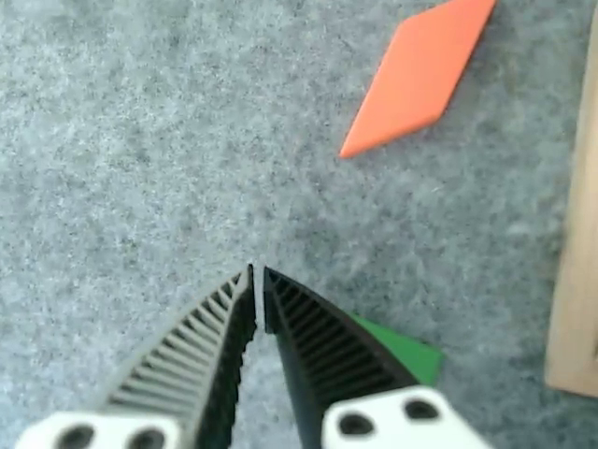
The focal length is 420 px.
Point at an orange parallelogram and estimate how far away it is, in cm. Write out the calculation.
Location: (420, 76)
Endpoints: (381, 61), (452, 95)
Span in pixels = √((452 - 381)² + (95 - 61)²) = 79 px
Actual span ≈ 2.5 cm
Depth = focal length × actual span / span in pixels = 420 × 2.5 / 79 = 13.3 cm
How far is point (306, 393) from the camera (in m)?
0.09
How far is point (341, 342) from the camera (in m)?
0.10
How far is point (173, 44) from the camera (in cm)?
15.9
